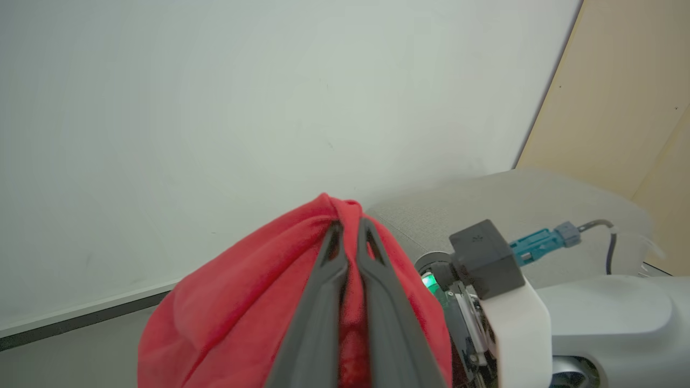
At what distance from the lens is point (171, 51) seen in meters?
0.50

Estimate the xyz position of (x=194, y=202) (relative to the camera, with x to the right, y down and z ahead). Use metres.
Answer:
(-0.382, -0.008, 0.653)

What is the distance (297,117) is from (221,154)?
22.0 centimetres

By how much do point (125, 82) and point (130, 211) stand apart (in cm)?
27.5

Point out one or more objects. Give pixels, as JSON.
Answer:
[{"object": "clothing", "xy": [237, 318]}]

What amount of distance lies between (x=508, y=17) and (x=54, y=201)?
1.50 metres

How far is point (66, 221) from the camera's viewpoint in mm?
515

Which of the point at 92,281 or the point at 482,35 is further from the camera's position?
the point at 482,35

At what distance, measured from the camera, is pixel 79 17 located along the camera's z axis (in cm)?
40.9

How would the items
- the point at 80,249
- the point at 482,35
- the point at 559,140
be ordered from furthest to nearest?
the point at 559,140
the point at 482,35
the point at 80,249

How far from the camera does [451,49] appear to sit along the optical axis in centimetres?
91.5

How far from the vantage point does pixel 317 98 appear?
0.72 meters

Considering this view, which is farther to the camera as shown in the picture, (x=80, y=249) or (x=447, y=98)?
(x=447, y=98)

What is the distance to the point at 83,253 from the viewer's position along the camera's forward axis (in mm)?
555

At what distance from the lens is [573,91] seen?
3.464 feet

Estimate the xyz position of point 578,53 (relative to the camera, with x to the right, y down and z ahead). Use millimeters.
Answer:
(945, -626, 1021)

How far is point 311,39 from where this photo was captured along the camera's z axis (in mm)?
647

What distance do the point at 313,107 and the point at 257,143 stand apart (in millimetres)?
183
